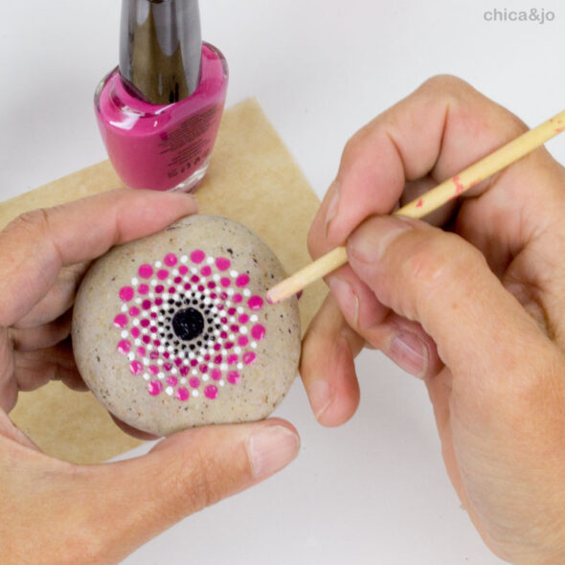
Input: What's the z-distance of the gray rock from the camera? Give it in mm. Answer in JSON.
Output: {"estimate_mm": 334}
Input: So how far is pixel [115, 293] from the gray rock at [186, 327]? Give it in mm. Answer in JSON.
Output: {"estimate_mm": 24}
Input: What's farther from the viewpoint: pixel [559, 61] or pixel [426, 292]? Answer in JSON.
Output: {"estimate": "pixel [559, 61]"}
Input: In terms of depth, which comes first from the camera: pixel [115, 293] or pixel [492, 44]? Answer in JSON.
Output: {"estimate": "pixel [115, 293]"}
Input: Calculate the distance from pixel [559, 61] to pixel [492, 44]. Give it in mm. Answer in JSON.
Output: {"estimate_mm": 30}
